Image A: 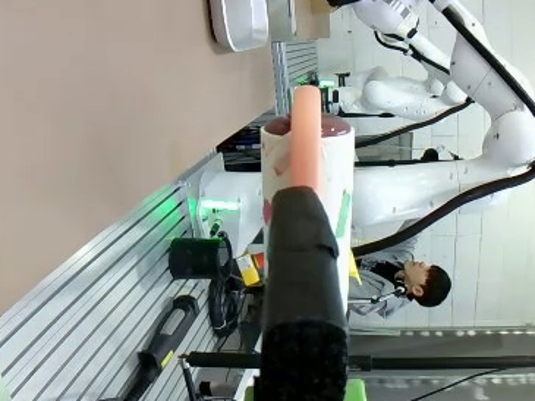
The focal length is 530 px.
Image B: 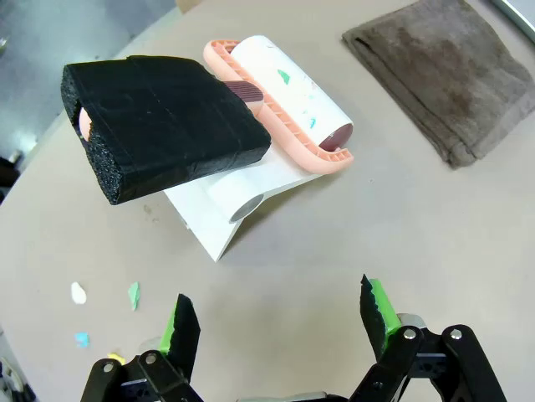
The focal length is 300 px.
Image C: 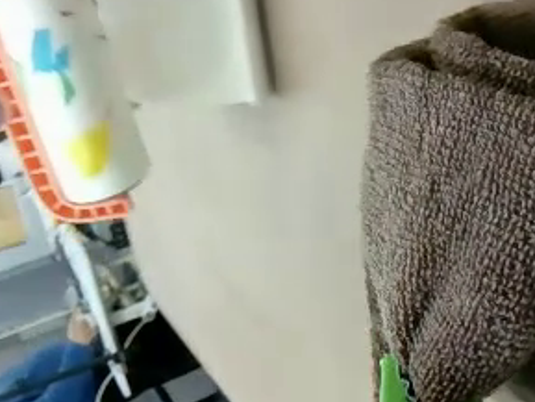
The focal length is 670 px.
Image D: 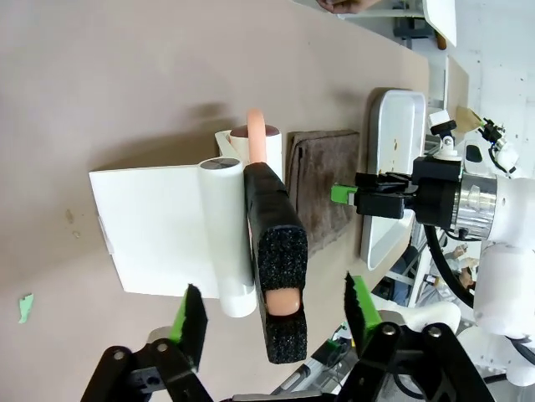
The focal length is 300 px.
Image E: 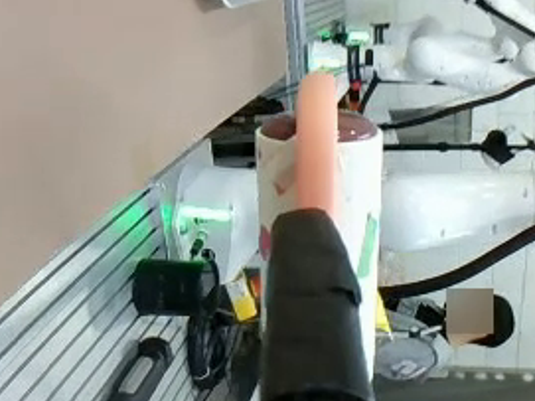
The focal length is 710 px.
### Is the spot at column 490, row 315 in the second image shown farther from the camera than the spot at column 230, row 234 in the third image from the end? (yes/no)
No.

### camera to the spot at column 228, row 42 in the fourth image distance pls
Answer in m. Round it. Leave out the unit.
0.2

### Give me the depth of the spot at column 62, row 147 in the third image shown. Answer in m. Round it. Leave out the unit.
0.3

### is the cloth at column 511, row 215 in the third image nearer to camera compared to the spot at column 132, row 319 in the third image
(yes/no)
Yes.

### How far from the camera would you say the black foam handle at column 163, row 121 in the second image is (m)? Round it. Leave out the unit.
0.1

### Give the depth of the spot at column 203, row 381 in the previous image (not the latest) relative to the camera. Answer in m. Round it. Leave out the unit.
0.3

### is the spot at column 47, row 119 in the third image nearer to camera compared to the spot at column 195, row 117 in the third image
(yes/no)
Yes.

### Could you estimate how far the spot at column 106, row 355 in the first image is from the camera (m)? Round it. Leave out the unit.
0.7

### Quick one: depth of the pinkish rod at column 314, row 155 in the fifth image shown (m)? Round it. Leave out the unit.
0.2

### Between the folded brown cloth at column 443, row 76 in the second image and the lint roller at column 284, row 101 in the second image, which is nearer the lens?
lint roller

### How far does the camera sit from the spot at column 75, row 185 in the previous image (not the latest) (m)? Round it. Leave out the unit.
0.2

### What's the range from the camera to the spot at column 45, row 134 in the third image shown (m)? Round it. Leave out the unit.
0.3

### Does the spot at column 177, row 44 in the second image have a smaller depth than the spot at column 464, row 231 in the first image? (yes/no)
Yes.

